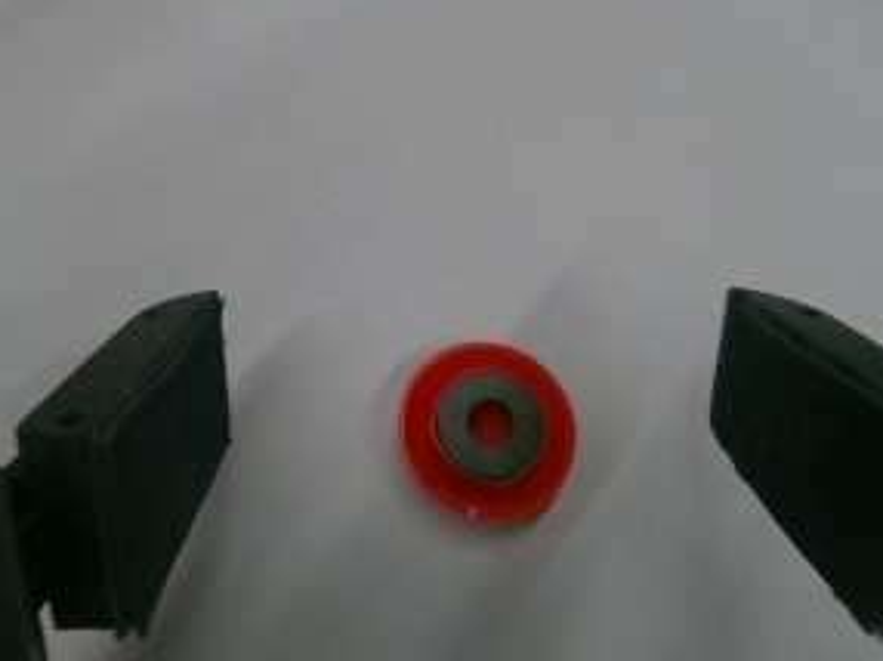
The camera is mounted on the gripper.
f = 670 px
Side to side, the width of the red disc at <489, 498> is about 3 centimetres.
